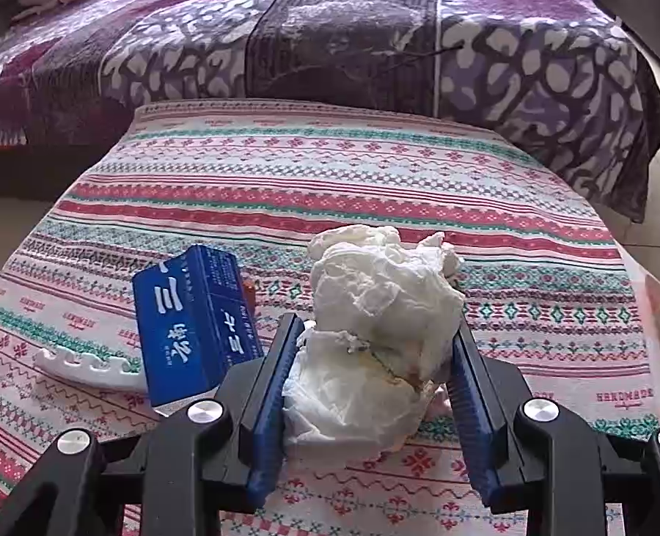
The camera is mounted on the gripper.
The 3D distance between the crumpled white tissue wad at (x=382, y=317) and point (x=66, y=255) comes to 418 mm.
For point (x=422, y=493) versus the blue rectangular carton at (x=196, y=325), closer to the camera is point (x=422, y=493).
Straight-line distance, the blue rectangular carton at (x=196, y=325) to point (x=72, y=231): 261 mm.
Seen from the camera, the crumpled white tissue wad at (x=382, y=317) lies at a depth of 96 mm.
